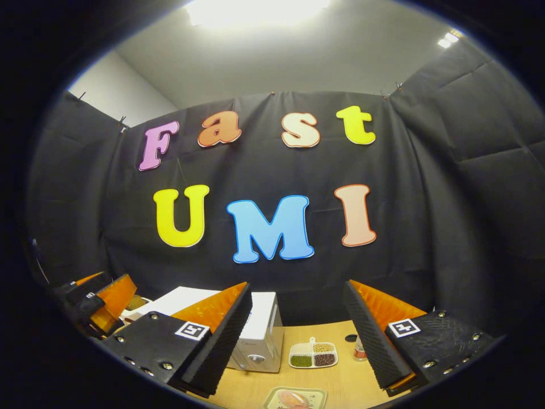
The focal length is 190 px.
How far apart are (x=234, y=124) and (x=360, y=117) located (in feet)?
2.080

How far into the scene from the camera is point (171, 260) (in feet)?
2.428

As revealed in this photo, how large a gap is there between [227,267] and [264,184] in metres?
0.437

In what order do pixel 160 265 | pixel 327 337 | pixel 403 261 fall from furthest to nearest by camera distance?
1. pixel 160 265
2. pixel 403 261
3. pixel 327 337

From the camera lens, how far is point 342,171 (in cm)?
73.1

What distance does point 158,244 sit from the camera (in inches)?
29.60

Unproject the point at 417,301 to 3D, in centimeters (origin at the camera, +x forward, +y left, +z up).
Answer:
(52.6, -66.8, -53.0)

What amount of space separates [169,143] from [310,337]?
1213 mm

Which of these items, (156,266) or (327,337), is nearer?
(327,337)

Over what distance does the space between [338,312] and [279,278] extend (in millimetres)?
333

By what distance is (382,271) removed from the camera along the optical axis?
64.4cm

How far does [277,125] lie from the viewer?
792mm

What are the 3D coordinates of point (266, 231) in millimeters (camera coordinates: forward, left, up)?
(736, 26, -125)

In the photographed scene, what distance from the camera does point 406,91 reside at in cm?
53.6

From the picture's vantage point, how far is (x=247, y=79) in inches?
65.84

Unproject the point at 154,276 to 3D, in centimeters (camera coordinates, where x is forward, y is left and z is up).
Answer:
(73.2, 64.0, -41.9)

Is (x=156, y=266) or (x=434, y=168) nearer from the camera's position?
(x=434, y=168)

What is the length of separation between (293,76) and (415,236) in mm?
2162

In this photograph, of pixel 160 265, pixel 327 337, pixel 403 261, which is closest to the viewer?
pixel 327 337

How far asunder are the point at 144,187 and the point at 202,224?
443 mm

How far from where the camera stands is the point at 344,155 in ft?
2.421

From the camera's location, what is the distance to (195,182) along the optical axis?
2.520 ft

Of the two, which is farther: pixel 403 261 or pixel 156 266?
pixel 156 266
